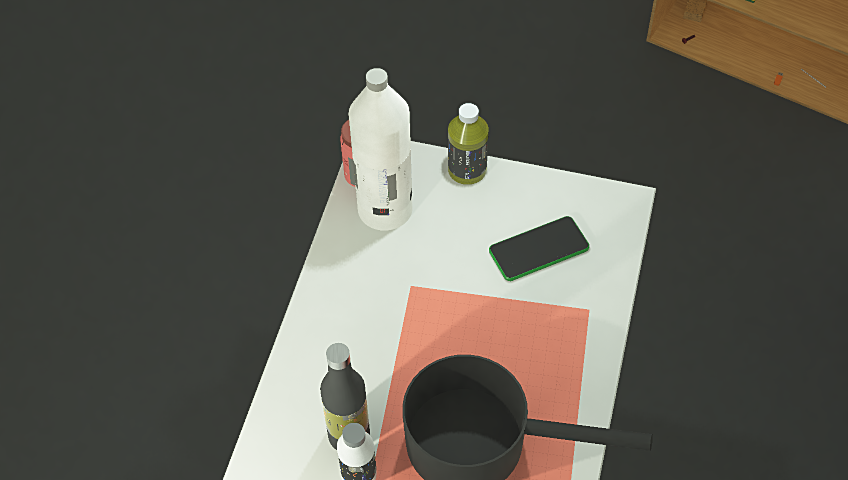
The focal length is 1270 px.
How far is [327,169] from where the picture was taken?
10.391 feet

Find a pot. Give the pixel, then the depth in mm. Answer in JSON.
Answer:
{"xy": [481, 421], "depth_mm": 1801}

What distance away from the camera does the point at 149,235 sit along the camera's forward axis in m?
3.059

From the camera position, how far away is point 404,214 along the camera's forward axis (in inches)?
78.24

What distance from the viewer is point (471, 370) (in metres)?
1.787

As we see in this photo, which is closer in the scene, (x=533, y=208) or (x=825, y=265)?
(x=533, y=208)

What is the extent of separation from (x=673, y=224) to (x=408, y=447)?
1.493 meters

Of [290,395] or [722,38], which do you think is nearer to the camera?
[290,395]

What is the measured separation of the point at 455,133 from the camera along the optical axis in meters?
1.968

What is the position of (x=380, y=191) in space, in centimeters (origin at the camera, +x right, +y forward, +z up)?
(-6.6, 191.6, 7.3)

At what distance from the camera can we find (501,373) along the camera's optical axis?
5.770 feet

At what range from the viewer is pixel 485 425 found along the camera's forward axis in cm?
179.8

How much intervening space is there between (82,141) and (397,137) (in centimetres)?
163.7

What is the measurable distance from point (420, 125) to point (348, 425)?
5.483 feet

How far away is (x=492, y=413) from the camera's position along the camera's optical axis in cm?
180.8

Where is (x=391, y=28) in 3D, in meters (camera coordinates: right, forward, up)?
(-0.088, 3.442, 0.575)

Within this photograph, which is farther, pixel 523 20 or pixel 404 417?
pixel 523 20

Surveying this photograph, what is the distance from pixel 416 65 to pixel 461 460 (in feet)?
5.822

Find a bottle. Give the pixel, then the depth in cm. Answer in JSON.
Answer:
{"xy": [356, 454], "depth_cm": 166.9}
